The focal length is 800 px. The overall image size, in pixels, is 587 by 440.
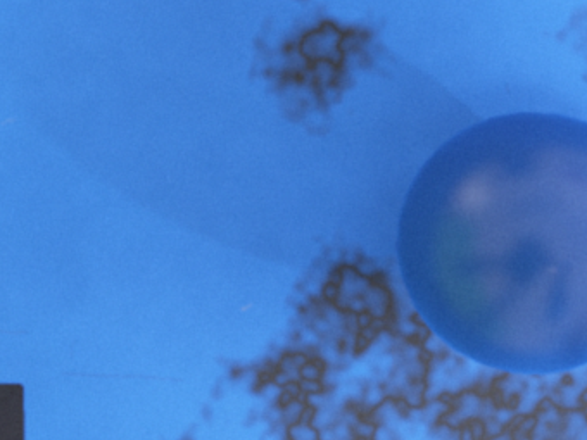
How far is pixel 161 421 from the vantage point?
0.702 ft

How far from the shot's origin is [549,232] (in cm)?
14.6

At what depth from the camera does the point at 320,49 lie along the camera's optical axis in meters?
0.199

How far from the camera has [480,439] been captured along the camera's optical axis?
21.1cm

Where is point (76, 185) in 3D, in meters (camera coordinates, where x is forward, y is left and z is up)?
(0.206, 0.055, 0.009)

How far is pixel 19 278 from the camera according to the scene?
21.0cm

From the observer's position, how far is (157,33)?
0.200 metres

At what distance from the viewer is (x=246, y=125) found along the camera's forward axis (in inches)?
7.96

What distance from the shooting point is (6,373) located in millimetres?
214

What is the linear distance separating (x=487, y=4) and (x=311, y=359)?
10.0 centimetres

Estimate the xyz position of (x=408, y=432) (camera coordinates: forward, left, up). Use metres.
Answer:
(0.211, -0.030, -0.056)
